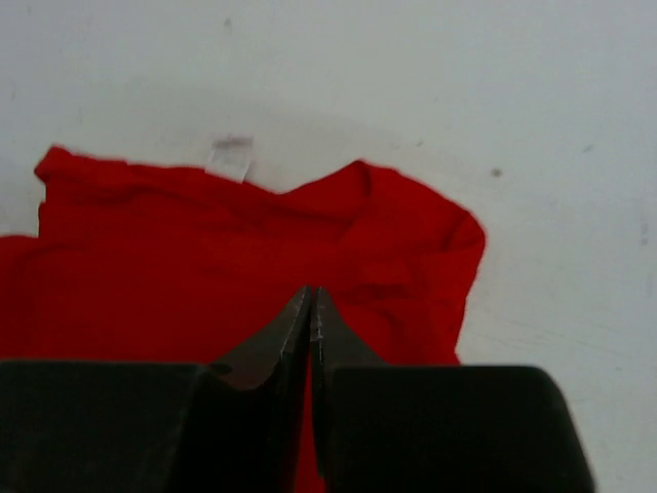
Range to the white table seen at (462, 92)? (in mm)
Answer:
273 millimetres
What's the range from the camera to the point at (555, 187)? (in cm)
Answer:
26.8 centimetres
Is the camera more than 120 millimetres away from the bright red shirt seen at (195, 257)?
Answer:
yes
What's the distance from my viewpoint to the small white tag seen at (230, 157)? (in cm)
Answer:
24.9 centimetres
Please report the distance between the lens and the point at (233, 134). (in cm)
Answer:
25.2 centimetres
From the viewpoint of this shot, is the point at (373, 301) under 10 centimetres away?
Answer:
no
